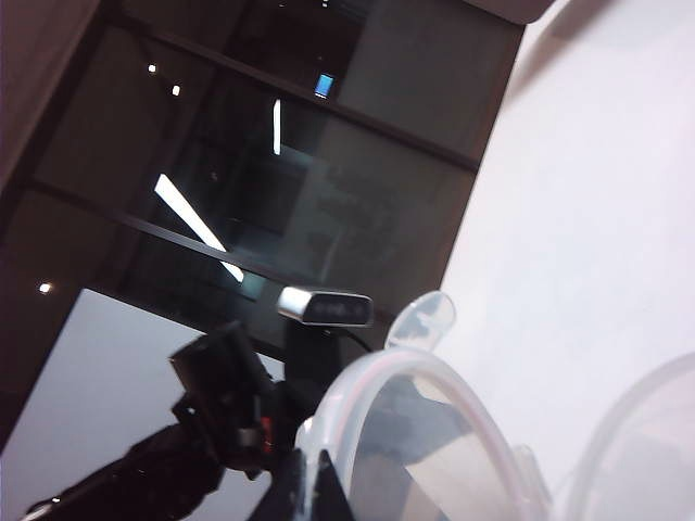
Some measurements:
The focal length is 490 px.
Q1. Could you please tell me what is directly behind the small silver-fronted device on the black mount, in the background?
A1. Dark glass panels

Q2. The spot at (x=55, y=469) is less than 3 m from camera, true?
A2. yes

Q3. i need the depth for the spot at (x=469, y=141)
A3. about 2.92 m

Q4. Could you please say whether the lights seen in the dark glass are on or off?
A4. The lights are on.

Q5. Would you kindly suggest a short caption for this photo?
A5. Tilted close-up of clear plastic items near a robot arm

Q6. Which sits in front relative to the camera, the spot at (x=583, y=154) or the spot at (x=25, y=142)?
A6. the spot at (x=583, y=154)

